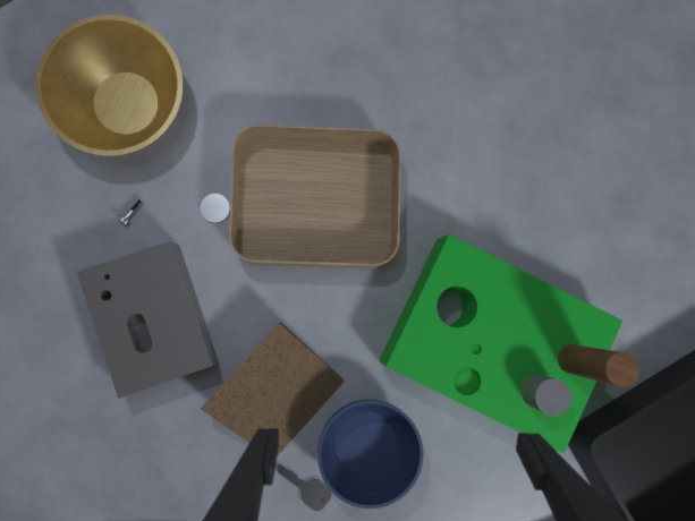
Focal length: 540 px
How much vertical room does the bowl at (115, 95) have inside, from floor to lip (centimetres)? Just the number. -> 4.0
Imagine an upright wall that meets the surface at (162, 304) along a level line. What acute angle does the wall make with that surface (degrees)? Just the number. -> 90
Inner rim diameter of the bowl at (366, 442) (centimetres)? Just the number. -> 7.9
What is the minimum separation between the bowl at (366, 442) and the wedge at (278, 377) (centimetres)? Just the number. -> 1.8
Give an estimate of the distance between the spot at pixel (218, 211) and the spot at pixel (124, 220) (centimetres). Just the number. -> 7.9
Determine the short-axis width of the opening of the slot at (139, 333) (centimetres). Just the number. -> 1.5
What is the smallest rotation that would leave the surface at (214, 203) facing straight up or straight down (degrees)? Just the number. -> 0
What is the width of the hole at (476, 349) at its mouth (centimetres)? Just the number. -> 0.9
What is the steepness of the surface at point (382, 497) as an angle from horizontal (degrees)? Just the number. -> 80
